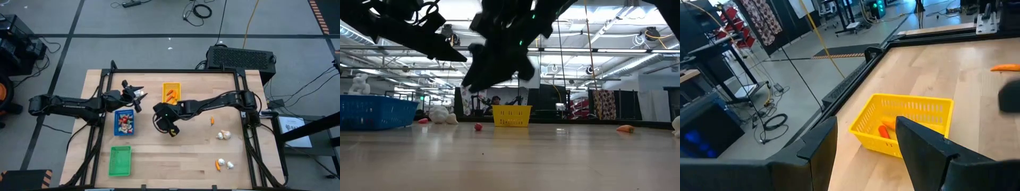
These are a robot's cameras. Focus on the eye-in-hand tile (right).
Determine if the end effector, advanced 5 inches along its pointing direction, would still be short of the yellow tray seen at <913, 112>.
=> Yes.
Determine whether the yellow tray seen at <913, 112> is positioned to the right of the gripper in the frame.
=> Yes.
